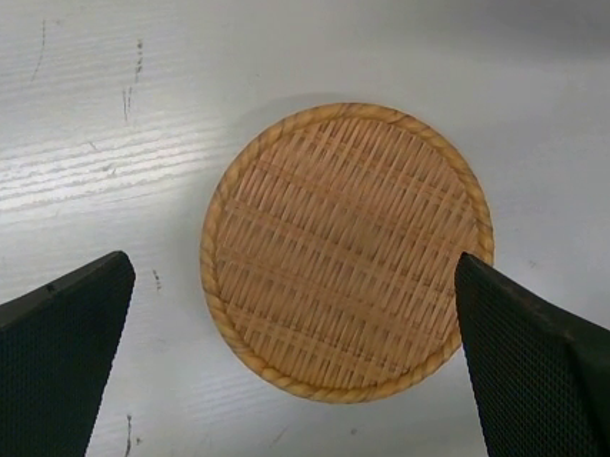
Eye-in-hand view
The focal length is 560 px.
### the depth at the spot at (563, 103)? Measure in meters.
0.367 m

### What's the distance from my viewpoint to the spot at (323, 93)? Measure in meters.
0.341 m

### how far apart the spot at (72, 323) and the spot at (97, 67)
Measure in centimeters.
24.4 cm

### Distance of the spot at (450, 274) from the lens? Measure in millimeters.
348 mm

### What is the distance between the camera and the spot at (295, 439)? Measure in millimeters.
358 mm

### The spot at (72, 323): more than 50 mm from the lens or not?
yep

